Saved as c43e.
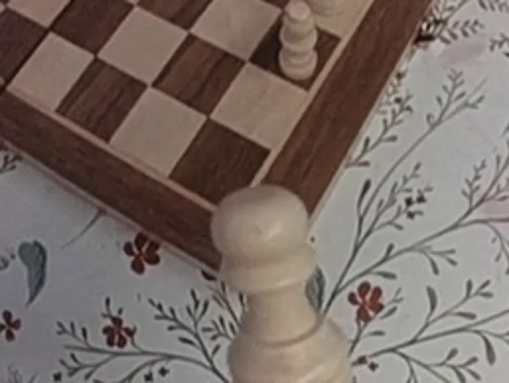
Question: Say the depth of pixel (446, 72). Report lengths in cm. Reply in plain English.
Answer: Pixel (446, 72) sits 30.6 centimeters from the camera.

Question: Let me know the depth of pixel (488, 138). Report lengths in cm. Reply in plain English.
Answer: Pixel (488, 138) has a depth from the camera of 29.4 centimeters.

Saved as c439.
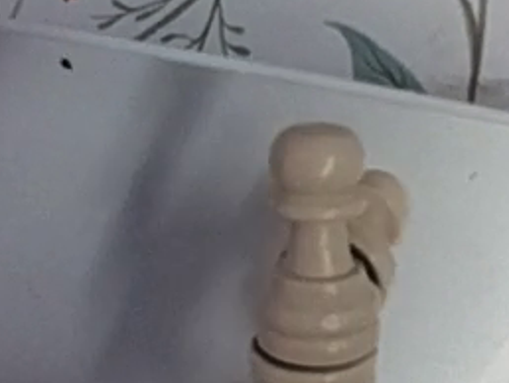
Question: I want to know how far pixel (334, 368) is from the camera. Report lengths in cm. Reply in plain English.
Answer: In camera coordinates, pixel (334, 368) has a depth of 7.5 centimeters.

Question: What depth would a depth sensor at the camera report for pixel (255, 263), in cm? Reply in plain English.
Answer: The estimated depth of pixel (255, 263) from the camera is 12.9 centimeters.

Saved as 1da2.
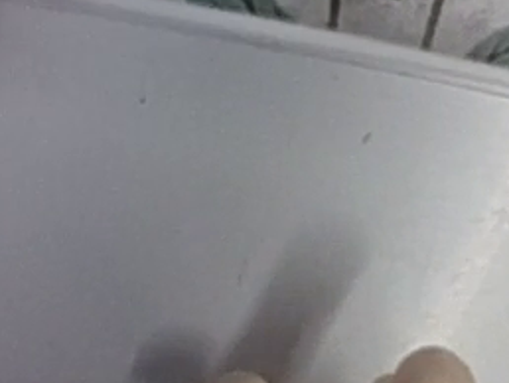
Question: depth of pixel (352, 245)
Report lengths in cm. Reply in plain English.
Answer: From the lens, pixel (352, 245) is about 10.4 centimeters away.

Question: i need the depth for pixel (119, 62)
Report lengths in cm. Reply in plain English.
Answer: Seen from the camera, pixel (119, 62) lies at a depth of 9.8 centimeters.

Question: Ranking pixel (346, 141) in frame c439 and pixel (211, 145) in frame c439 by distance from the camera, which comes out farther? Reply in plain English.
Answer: Of pixel (346, 141) in frame c439 and pixel (211, 145) in frame c439, the more distant from the viewpoint is pixel (211, 145) in frame c439.

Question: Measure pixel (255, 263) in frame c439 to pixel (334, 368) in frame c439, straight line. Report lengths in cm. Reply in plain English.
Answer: Measured in 3D, the distance from pixel (255, 263) in frame c439 to pixel (334, 368) in frame c439 is 5.5 centimeters.

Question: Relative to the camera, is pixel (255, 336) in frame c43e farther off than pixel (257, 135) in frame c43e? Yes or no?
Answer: No

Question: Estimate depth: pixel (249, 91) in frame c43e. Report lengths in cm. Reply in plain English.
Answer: The camera sees pixel (249, 91) in frame c43e at a depth of 27.9 centimeters.

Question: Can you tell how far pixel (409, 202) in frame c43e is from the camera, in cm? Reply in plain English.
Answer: Pixel (409, 202) in frame c43e is at a depth of 28.6 centimeters.

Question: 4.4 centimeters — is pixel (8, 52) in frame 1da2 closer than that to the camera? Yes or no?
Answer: No

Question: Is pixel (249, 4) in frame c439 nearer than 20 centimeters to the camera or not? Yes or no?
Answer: Yes

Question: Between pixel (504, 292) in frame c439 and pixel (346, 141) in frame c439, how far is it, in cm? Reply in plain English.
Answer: The segment joining pixel (346, 141) in frame c439 and pixel (504, 292) in frame c439 has a length of 7.2 centimeters.

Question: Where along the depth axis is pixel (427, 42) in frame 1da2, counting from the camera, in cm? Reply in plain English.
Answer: The camera sees pixel (427, 42) in frame 1da2 at a depth of 10.0 centimeters.

